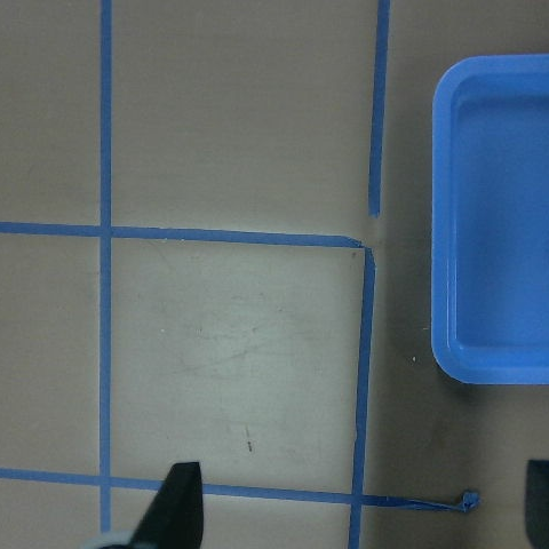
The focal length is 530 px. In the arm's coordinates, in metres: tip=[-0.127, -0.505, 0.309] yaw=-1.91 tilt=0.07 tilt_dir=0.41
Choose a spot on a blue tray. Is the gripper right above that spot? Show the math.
Blue tray: at (542, 136)
Spot straight below the gripper: (359, 317)
Error right in the image ~ 0.159 m
Error up in the image ~ 0.154 m
Image right, in the arm's axes = (cos(yaw), sin(yaw)) = (cos(-1.91), sin(-1.91)) = (-0.333, -0.943)
Image up, in the arm's axes = (-sin(yaw), cos(yaw)) = (0.943, -0.333)
Move = error right * image right + error up * image up = 0.159 * (-0.333, -0.943) + 0.154 * (0.943, -0.333) = (0.092, -0.201) m
New position = tip + move = (-0.127, -0.505) + (0.092, -0.201) = (-0.035, -0.706) m
Length of the move = sqrt(0.092**2 + (-0.201)**2) = 0.221 m
Lined up (within 0.02 m)? 0.221 >= 0.02, so no
